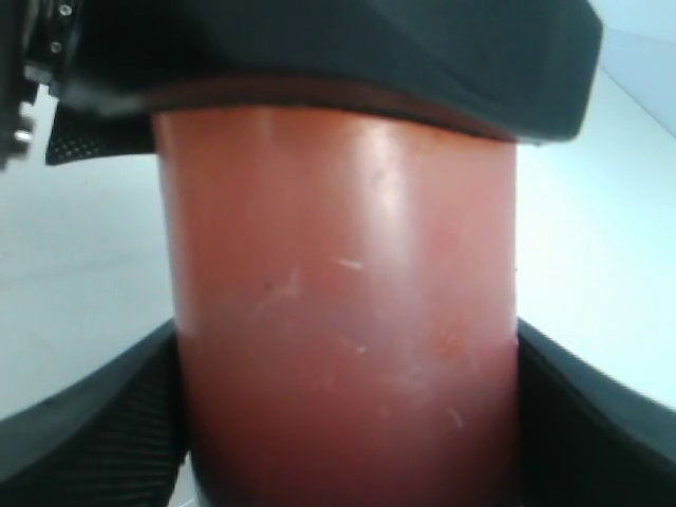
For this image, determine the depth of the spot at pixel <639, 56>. 0.511 m.
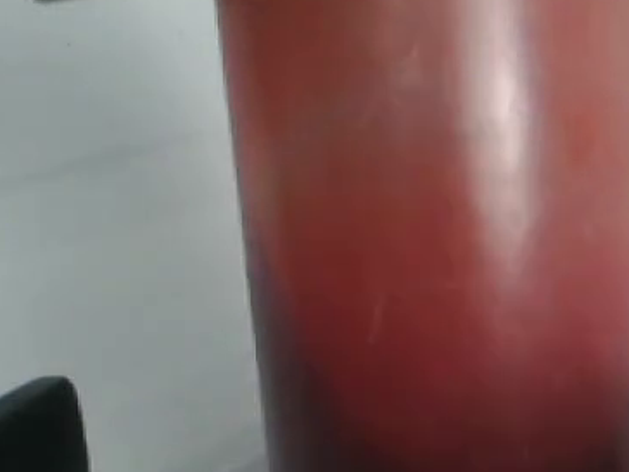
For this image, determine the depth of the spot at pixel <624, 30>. 0.098 m.
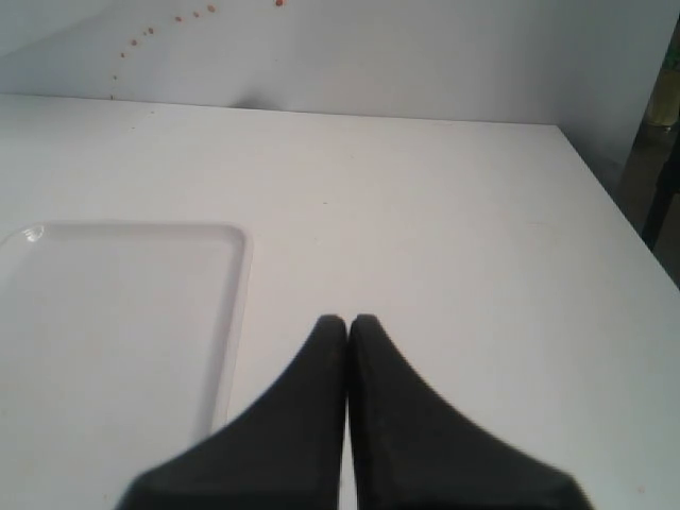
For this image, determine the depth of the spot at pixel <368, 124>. 0.707 m.
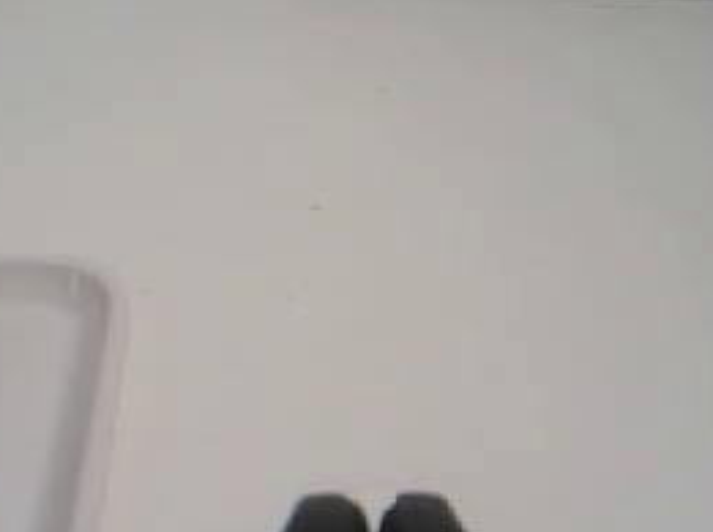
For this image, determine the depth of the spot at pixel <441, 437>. 0.417 m.
